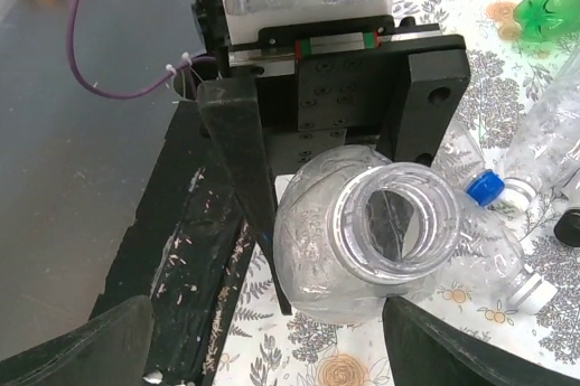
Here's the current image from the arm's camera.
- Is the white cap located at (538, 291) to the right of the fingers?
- yes
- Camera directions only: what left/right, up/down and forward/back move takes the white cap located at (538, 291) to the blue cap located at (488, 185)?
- 1.0 centimetres to the left; 9.0 centimetres up; 5.6 centimetres forward
